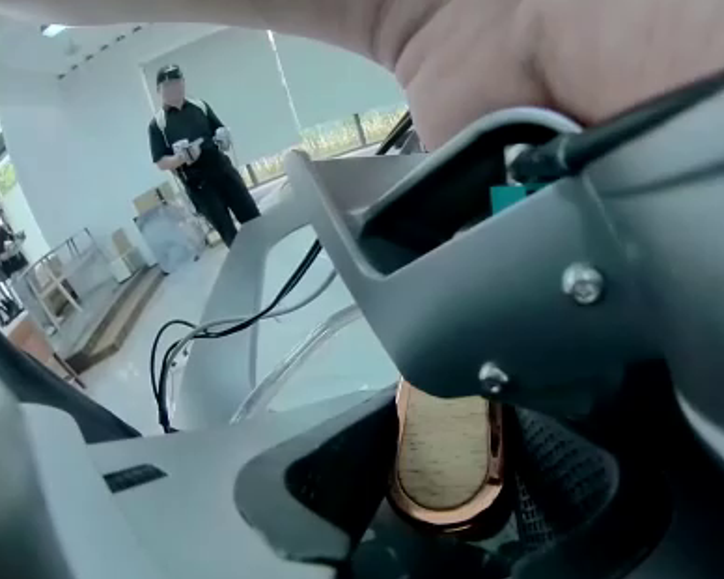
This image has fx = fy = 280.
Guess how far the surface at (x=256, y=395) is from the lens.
About 0.240 m.

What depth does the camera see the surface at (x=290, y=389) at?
About 0.217 m.

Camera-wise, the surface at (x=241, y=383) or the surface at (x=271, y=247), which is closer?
The surface at (x=241, y=383).

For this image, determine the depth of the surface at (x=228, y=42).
About 2.987 m.

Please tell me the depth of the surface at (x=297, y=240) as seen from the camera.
About 0.548 m.

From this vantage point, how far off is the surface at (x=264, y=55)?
About 3.155 m.

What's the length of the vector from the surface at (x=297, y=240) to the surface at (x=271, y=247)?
About 0.050 m.

